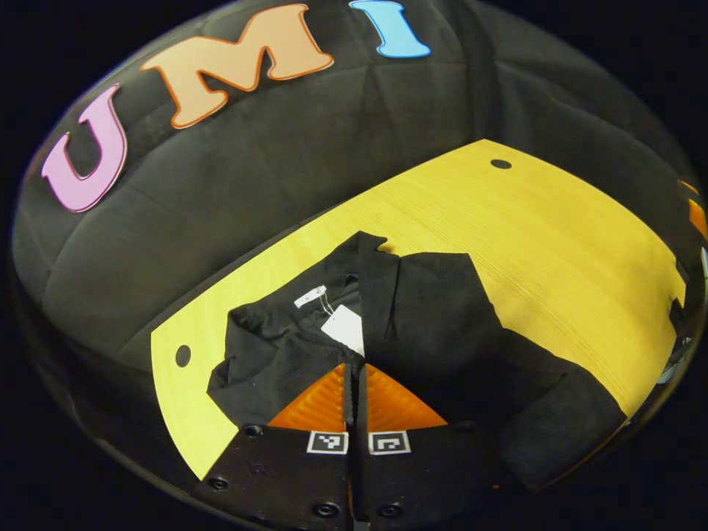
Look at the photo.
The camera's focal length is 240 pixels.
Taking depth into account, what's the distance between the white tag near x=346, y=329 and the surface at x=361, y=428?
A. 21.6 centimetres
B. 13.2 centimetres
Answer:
A
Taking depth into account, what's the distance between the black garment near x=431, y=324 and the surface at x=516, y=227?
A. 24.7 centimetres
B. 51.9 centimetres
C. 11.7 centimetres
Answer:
A
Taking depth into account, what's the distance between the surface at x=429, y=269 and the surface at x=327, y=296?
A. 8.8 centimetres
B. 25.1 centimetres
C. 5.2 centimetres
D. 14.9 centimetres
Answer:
D
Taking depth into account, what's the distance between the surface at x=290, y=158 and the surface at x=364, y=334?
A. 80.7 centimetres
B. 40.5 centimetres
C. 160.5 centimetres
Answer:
B
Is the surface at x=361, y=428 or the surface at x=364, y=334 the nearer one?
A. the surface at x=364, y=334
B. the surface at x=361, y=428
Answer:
B
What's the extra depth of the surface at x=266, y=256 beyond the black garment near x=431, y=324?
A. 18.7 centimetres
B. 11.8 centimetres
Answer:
A
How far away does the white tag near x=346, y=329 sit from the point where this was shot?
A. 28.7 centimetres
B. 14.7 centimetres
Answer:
A
